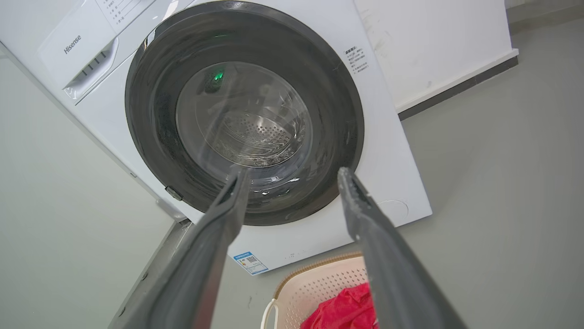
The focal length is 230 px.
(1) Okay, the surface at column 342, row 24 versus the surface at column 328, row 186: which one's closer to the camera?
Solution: surface at column 342, row 24
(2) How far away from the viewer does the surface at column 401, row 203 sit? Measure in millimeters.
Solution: 595
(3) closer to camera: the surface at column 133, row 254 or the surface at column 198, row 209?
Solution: surface at column 198, row 209
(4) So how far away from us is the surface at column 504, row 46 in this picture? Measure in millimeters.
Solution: 864
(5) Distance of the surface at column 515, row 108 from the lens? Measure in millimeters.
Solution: 756
